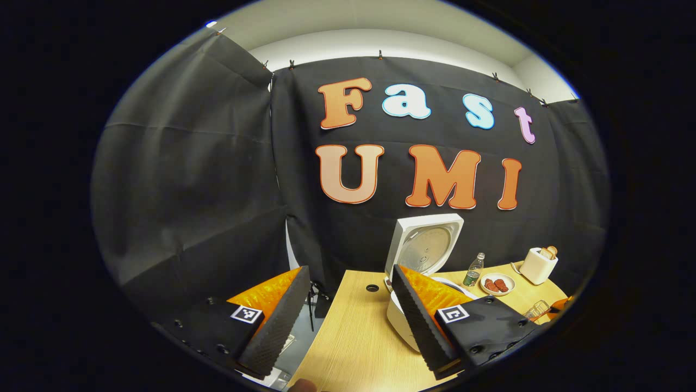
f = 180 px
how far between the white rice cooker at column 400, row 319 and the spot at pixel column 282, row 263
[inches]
28.8
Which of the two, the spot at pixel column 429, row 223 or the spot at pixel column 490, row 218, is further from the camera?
spot at pixel column 490, row 218
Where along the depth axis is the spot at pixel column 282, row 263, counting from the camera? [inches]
34.2
